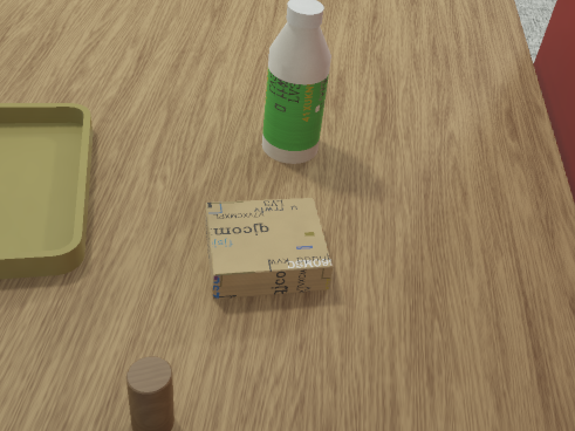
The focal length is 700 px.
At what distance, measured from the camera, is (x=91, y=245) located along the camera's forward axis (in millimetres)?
560

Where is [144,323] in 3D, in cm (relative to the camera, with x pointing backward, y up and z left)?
(-50.9, -7.7, 10.0)

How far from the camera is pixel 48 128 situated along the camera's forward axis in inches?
25.82

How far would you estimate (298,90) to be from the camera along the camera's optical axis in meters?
0.60

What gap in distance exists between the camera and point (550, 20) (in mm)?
1008

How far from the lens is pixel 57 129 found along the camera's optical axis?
65.6 centimetres

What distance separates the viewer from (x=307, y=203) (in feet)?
1.89

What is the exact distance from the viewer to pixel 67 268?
21.07 inches

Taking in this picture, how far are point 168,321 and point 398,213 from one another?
225 mm

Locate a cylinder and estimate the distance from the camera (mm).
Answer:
(150, 397), 411 mm

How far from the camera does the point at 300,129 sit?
628 mm

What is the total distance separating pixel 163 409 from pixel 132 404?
18 millimetres

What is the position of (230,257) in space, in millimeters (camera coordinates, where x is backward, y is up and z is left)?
(-525, -31, 42)

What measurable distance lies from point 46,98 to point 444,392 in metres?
0.47

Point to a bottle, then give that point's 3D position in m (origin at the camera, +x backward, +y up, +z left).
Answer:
(296, 84), at (-0.595, 0.112, -0.008)

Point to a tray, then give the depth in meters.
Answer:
(1, 195), 0.588 meters
